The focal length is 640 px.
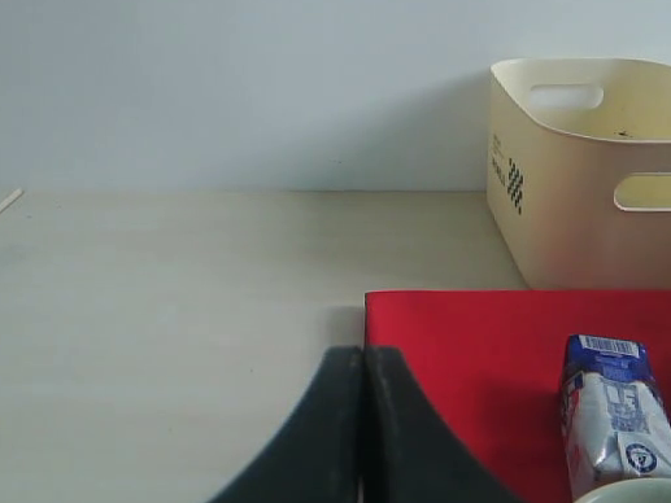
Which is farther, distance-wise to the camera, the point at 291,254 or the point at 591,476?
the point at 291,254

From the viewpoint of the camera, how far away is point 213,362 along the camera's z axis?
0.443m

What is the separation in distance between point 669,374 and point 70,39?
1.911 ft

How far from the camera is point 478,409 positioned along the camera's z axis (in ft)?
1.214

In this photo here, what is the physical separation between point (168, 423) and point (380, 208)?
1.075ft

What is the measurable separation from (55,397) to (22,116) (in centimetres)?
36.6

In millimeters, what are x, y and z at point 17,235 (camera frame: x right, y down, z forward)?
(-297, -16, 618)

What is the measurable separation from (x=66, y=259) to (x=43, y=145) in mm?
176

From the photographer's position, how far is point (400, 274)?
53.3 centimetres

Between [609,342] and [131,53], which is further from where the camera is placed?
[131,53]

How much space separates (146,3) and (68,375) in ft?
1.151

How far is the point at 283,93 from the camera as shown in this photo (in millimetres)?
635

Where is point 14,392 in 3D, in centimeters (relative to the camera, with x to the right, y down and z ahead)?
(-20.5, 9.0, 42.7)

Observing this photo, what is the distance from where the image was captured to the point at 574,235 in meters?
0.449

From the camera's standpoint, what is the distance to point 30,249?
23.28 inches

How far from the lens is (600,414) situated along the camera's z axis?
0.296 m

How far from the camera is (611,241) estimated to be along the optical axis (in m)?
0.441

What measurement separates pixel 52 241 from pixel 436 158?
15.03 inches

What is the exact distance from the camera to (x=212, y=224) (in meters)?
0.625

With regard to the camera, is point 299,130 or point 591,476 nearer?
point 591,476

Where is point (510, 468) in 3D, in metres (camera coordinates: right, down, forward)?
(0.090, 0.112, 0.333)

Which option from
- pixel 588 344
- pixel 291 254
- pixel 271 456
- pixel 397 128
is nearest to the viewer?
pixel 271 456

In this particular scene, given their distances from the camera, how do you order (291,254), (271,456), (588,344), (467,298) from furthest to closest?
(291,254) → (467,298) → (588,344) → (271,456)
